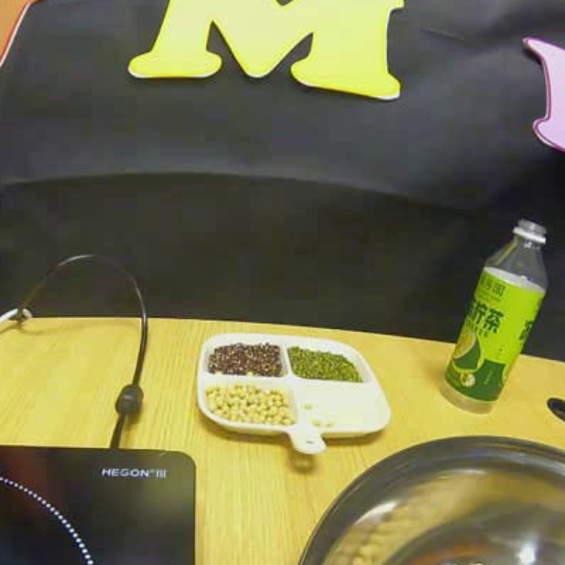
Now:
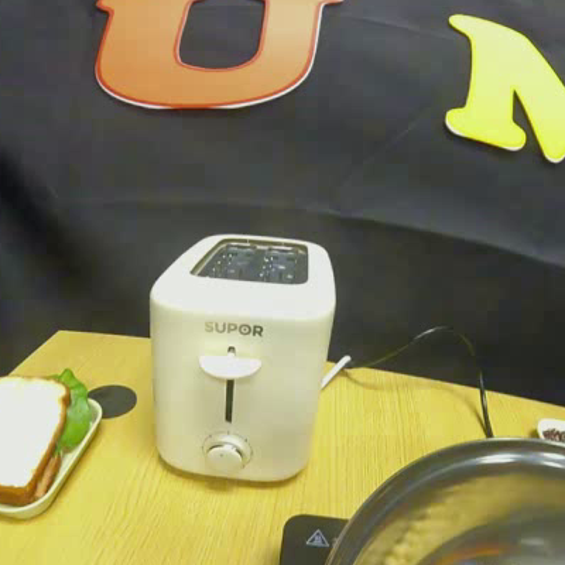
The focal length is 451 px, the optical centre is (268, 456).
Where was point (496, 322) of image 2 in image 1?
[208, 253]
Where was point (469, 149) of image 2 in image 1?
[161, 88]
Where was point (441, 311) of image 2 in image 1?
[141, 252]
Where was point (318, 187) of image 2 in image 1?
[7, 159]
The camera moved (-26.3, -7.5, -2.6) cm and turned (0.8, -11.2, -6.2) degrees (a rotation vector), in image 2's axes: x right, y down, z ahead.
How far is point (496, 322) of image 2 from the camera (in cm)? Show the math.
Same point in image 1: (208, 253)
Lens distortion: too large to triangulate
Depth by eye ≈ 55.5 cm
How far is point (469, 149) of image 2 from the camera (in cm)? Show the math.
Same point in image 1: (161, 88)
Lens distortion: too large to triangulate
Depth by eye ≈ 40.3 cm
